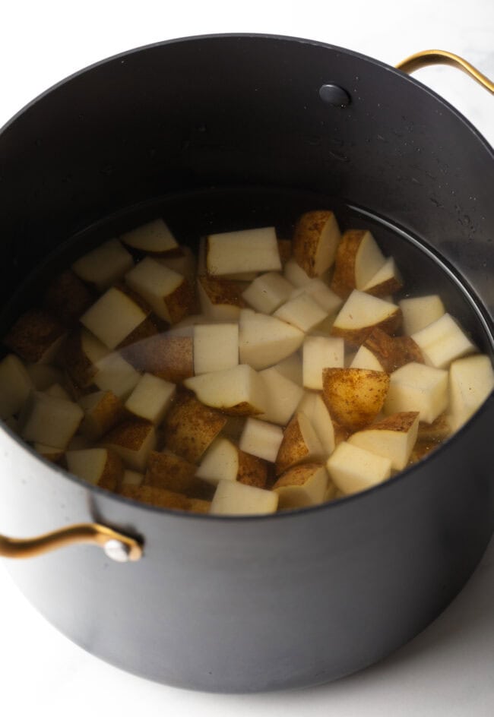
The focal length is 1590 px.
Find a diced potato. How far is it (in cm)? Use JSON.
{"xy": [231, 390], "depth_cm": 80.2}
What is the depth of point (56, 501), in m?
0.64
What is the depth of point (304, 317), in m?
0.83
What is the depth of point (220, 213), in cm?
88.2
